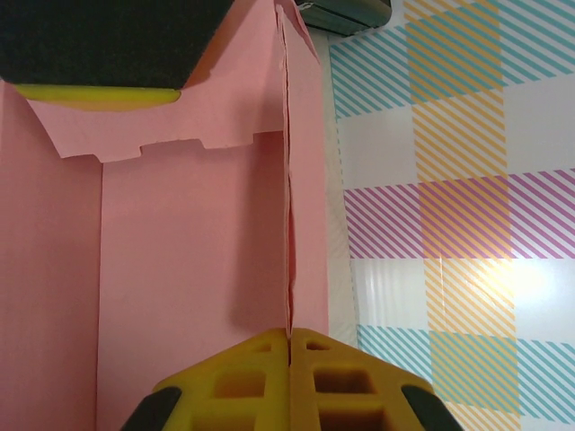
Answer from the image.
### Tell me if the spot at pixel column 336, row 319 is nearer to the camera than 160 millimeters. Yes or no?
no

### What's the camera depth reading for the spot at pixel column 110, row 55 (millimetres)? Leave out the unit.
75

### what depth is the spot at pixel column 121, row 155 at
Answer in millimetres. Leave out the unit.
122

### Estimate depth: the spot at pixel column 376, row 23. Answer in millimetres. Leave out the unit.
367

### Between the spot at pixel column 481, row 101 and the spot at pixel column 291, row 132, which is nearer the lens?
spot at pixel column 291, row 132

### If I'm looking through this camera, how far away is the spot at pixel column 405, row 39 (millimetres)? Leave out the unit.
380

